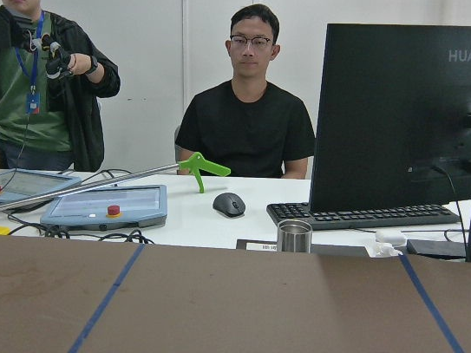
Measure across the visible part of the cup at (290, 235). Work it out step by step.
True size ≈ 5.2 cm
Opposite edges: (278, 235), (311, 236)
Size in the image = √((311 − 278)² + (236 − 235)²) = 33 px
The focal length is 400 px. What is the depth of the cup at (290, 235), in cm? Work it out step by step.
Depth = focal length × true size ÷ size in the image = 400 × 5.2 ÷ 33 = 63.0 cm
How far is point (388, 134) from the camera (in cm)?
66.6
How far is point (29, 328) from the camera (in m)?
0.453
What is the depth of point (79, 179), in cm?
120.2
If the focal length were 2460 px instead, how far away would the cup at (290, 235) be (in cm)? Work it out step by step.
Depth = focal length × true size ÷ size in the image = 2460 × 5.2 ÷ 33 = 387.6 cm
